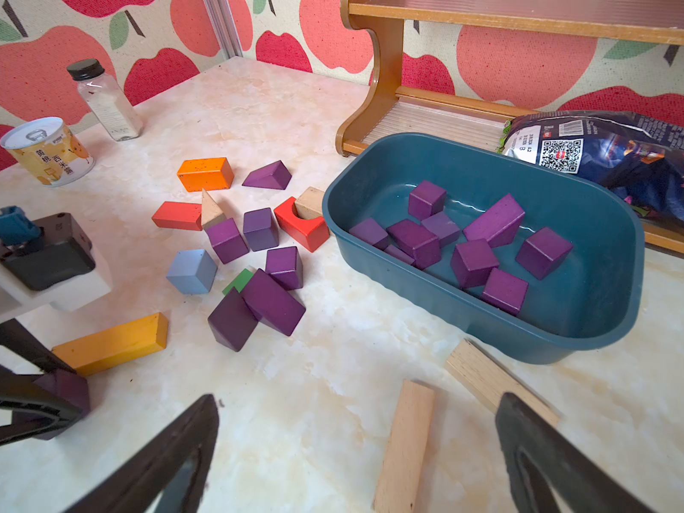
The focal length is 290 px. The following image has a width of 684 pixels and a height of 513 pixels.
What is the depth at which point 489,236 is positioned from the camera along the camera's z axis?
27.9cm

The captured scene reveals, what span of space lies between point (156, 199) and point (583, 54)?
1.941 feet

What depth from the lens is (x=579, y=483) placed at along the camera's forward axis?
6.4 cm

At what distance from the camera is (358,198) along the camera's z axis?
319mm

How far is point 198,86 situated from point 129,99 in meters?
0.15

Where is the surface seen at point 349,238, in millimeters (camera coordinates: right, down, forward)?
(7, -14, 235)

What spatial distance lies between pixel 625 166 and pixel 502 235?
0.368ft

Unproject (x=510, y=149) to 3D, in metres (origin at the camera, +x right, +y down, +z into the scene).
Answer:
(0.172, -0.101, 0.281)

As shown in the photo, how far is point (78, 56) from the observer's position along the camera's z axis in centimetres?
54.1

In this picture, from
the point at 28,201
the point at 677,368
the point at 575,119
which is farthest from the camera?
the point at 28,201

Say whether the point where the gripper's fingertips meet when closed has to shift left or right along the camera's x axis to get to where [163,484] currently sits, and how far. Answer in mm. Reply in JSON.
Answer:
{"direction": "left", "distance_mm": 51}

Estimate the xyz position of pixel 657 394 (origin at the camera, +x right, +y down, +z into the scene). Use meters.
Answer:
(0.231, 0.094, 0.203)

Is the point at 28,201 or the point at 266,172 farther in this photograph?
the point at 28,201

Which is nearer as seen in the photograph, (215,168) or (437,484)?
(437,484)

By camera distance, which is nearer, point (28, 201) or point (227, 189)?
point (227, 189)

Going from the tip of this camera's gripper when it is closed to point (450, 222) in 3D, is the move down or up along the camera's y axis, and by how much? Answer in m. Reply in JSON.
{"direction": "up", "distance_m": 0.081}

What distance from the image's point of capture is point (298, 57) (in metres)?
0.63

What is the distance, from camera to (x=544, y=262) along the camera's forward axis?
9.85 inches

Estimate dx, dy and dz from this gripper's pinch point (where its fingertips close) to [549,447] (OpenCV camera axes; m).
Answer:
(0.049, -0.001, -0.023)

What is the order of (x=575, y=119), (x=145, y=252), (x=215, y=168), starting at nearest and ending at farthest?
(x=575, y=119) < (x=145, y=252) < (x=215, y=168)

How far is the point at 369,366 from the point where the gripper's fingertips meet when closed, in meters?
0.15

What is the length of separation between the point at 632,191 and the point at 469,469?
0.28 metres

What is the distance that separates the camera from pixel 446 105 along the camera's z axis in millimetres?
447

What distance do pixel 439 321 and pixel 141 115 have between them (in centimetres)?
63.8

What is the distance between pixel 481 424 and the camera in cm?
20.6

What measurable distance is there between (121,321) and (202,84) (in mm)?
536

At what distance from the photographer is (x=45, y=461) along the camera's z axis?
22.6cm
